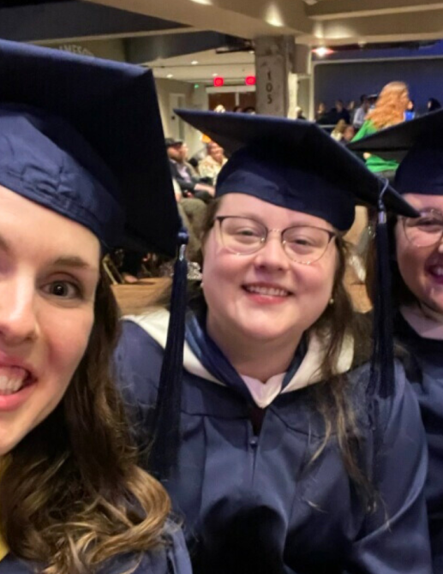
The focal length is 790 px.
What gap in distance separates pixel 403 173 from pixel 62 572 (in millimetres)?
1144

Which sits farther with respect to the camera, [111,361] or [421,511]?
[421,511]

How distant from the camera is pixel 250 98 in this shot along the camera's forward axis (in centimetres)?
2405

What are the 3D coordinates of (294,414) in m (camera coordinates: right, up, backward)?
(0.14, -0.24, -1.50)

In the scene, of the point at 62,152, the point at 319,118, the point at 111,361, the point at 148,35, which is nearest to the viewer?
the point at 62,152

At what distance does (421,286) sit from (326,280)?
0.32 meters

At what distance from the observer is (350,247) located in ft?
5.67

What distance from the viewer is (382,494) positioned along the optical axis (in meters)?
1.52

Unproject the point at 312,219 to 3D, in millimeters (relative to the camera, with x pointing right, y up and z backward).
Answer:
(166, 122, -1460)

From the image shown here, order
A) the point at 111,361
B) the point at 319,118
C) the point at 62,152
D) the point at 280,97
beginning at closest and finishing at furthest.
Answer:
1. the point at 62,152
2. the point at 111,361
3. the point at 280,97
4. the point at 319,118

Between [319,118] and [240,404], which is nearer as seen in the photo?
[240,404]

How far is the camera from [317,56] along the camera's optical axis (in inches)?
749

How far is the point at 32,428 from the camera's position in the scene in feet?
3.41

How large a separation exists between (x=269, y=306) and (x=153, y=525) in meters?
0.48

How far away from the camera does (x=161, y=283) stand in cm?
184

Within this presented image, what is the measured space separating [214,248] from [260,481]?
441mm

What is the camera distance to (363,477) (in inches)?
58.8

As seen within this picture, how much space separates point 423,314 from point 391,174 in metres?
0.54

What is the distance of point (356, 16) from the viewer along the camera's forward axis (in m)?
11.5

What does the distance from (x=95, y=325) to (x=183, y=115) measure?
0.56m

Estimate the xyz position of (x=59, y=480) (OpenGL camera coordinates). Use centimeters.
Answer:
(-23, -28, -112)

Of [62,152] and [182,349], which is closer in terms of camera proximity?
[62,152]

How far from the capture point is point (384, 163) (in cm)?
230
